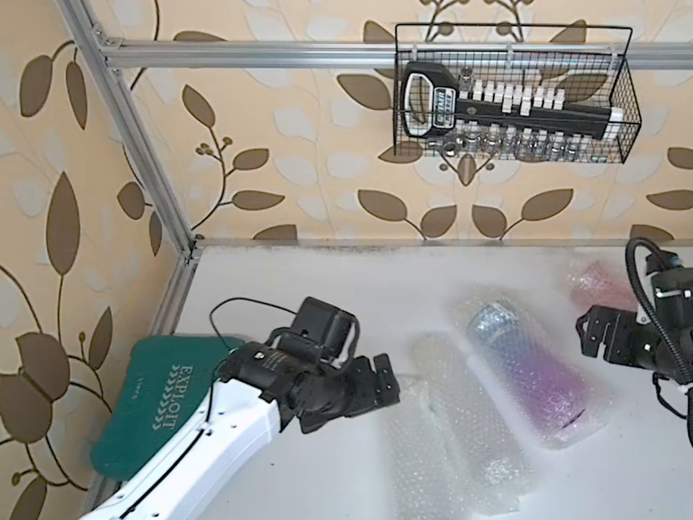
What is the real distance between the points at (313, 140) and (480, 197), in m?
0.34
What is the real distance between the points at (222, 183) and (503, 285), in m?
0.59
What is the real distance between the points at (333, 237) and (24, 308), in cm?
60.0
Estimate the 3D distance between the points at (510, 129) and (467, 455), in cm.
48.9
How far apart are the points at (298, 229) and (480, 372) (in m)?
0.52
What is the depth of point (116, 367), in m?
0.99
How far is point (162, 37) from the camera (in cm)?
93.5
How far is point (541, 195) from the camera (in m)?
1.17
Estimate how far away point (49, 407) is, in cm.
85.3
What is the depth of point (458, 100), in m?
0.85
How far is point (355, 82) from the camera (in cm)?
98.9
